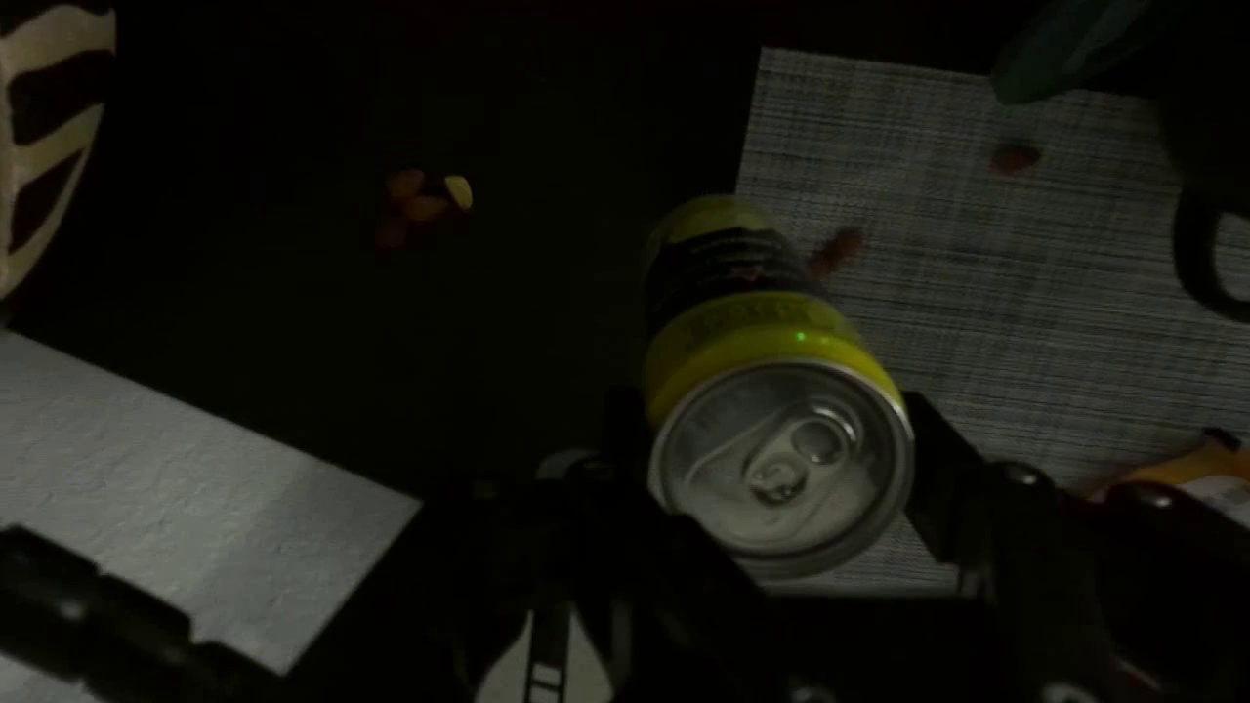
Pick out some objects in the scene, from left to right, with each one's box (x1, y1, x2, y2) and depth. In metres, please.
gray woven placemat: [737, 49, 1250, 590]; 0.336 m
black mug: [1160, 3, 1250, 323]; 0.253 m

